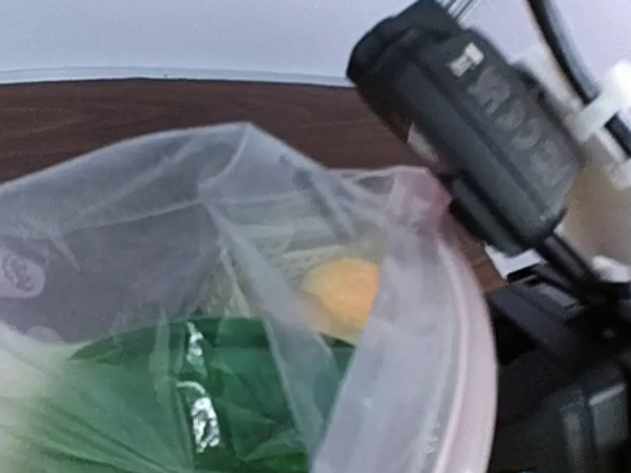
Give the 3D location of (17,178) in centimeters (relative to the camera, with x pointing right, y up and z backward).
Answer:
(-24.5, 4.7, -34.1)

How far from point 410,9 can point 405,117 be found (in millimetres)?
20

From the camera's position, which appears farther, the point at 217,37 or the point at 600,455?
the point at 217,37

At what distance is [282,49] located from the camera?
0.576m

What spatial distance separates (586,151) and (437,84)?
3.5cm

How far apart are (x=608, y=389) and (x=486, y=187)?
0.144 feet

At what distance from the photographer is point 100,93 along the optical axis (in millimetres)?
431

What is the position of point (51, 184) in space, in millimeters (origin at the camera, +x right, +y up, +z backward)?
(-216, 42, -352)

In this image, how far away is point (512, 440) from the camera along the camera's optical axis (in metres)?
0.078

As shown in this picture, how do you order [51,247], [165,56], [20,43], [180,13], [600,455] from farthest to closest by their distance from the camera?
[165,56] → [180,13] → [20,43] → [51,247] → [600,455]

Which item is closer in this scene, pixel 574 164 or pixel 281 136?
pixel 574 164

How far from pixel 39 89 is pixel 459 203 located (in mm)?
449

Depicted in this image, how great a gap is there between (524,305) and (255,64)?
53.4 cm

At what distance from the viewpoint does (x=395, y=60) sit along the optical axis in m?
0.078

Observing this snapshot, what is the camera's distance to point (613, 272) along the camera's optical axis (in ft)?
0.309

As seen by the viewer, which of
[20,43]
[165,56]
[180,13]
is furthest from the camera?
[165,56]

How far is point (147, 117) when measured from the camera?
0.444 meters

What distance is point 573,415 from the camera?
0.239 feet

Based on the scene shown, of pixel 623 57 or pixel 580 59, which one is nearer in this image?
pixel 623 57

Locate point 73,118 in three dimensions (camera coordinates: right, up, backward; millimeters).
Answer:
(-226, 108, -399)

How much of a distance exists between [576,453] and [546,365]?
0.063 feet

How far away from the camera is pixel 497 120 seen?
0.253ft

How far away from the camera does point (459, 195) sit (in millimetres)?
84
